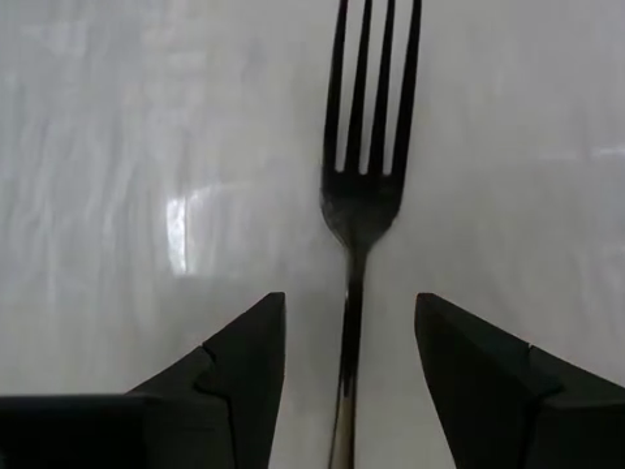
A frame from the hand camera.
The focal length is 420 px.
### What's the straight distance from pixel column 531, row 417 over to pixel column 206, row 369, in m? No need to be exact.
0.05

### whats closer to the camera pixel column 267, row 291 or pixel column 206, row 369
pixel column 206, row 369

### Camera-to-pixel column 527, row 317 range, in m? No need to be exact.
0.17

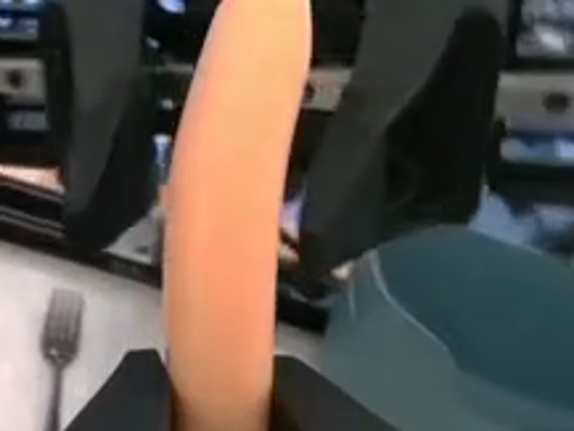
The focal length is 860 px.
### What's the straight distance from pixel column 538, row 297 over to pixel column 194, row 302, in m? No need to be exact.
0.63

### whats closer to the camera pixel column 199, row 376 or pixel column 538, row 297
pixel column 199, row 376

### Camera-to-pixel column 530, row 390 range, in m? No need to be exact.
0.71

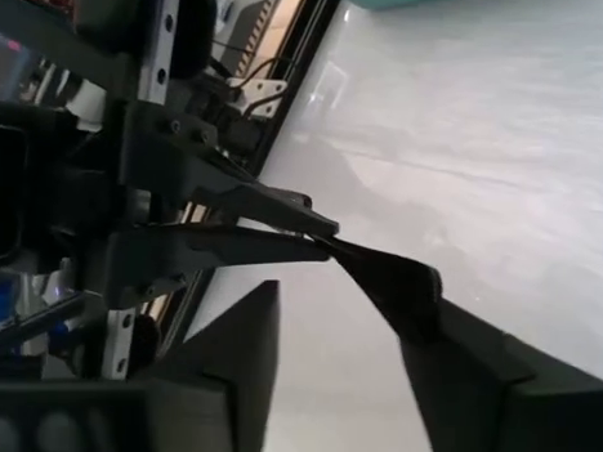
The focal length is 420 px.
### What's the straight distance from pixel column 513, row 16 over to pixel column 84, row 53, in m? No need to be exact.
0.33

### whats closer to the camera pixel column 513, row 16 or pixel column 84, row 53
pixel column 84, row 53

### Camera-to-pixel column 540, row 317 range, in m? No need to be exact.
0.25

